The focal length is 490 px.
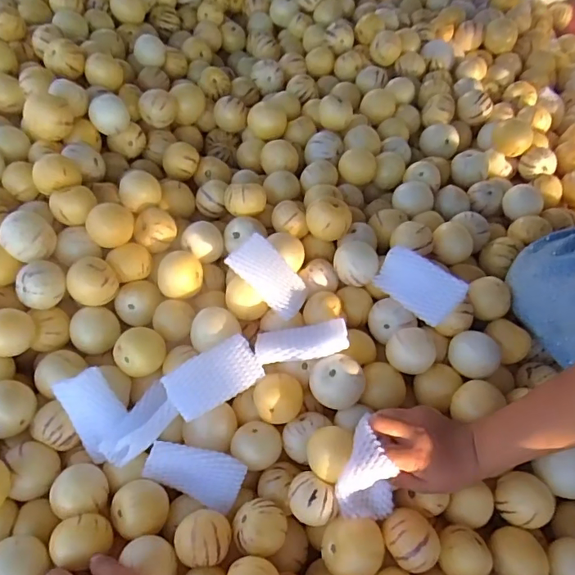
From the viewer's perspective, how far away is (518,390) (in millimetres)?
543

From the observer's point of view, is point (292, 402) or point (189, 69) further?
point (189, 69)

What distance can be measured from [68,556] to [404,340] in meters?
0.40

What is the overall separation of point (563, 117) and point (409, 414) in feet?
2.22

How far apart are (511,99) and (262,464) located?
29.34 inches

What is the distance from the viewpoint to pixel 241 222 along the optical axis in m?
0.64

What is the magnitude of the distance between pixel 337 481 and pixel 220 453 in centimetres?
13.1

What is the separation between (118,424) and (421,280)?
368mm

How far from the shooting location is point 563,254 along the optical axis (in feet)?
1.81

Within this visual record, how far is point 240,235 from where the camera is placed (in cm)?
63.3

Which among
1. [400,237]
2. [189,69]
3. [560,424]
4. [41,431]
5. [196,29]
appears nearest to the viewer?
[560,424]

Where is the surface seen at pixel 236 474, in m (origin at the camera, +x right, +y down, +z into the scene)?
(-0.053, 0.194, 0.499)

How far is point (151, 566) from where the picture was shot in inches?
17.45

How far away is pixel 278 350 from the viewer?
52.7 cm

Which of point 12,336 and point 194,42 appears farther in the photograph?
point 194,42

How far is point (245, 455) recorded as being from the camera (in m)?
0.51

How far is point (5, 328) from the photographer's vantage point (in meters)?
0.53

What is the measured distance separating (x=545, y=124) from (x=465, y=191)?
23.2 cm

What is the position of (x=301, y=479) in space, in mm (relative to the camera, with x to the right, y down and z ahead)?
(14, 191, 478)

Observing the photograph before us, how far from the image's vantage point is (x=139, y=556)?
44.6 centimetres

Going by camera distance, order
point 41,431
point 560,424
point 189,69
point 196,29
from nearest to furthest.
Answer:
point 560,424
point 41,431
point 189,69
point 196,29

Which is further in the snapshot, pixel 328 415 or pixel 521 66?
pixel 521 66

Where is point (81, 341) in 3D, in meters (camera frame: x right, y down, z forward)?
(-0.246, 0.066, 0.583)
